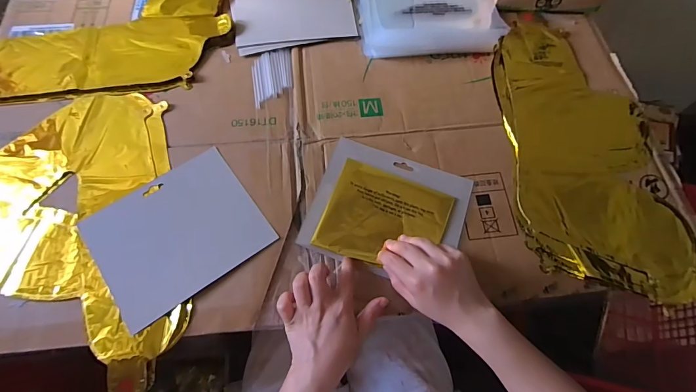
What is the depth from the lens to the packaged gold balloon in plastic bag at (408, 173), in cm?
49.3
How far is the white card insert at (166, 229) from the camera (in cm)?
47.5
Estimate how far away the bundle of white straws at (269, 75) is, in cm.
57.6
